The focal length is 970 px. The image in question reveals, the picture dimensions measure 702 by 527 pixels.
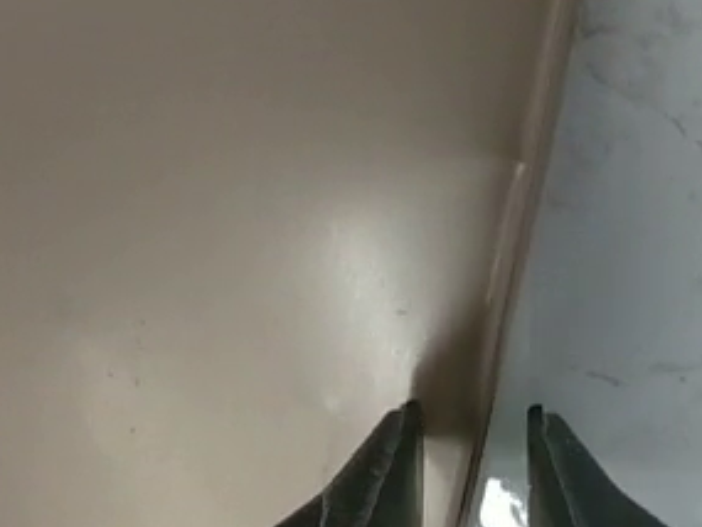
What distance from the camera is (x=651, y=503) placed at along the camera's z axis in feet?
0.481

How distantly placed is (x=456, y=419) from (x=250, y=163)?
2.03 inches

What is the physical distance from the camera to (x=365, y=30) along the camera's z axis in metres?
0.141

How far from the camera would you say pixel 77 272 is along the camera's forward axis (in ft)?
0.549

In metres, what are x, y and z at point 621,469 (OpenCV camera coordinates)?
(0.043, 0.032, 0.146)

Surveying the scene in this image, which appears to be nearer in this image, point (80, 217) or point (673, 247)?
point (673, 247)

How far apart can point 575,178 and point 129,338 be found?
7.9 cm

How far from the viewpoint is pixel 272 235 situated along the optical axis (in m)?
0.154

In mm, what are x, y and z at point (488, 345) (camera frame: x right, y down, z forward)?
(22, 13, 148)

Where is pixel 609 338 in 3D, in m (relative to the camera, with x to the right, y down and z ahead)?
(0.039, 0.011, 0.142)

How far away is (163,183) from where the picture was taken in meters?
0.158

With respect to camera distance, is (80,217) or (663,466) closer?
(663,466)

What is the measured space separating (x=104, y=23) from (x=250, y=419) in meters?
0.067

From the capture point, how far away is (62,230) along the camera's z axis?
6.55 inches

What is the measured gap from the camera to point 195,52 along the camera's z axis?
0.496 feet

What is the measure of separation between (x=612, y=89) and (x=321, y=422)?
0.232 ft

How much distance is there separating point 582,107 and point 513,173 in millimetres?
14

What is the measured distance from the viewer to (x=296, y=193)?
0.151 m

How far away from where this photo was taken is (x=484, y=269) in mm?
145
